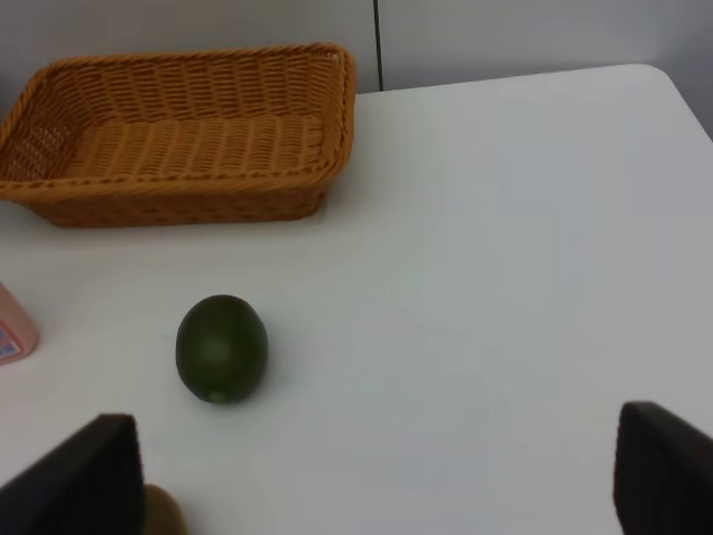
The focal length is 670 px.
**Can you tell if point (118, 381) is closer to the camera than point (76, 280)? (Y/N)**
Y

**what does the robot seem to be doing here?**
probably putting items into a basket

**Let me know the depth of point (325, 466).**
Approx. 0.401 m

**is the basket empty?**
yes, there's nothing in the basket.

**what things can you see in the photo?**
a brown wicker basket, a dark green roundish object, a pink object, a brownish rounded object, a white table and dark gripper fingers

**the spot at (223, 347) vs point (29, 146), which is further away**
Point (29, 146)

